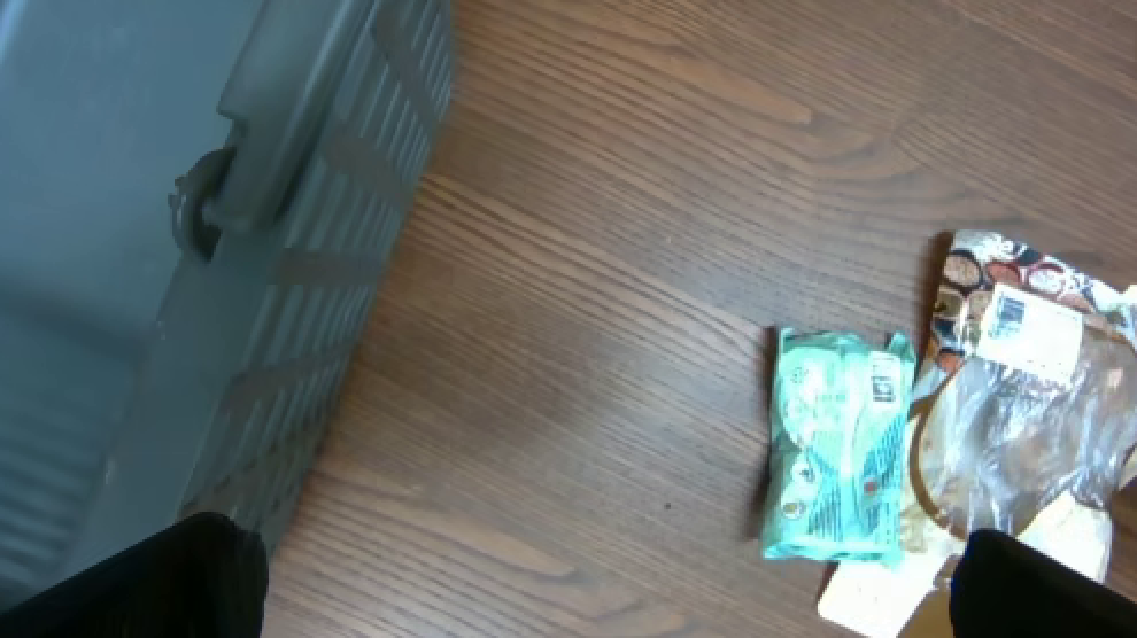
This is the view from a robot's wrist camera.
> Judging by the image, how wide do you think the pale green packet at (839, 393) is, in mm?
68 millimetres
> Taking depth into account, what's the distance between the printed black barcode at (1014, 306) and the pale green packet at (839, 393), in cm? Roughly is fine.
11 centimetres
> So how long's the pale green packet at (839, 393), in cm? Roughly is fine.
12 centimetres
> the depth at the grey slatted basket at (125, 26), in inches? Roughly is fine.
15 inches
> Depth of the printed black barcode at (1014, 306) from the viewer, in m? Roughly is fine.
0.40 metres
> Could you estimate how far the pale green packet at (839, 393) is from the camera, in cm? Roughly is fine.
39 centimetres
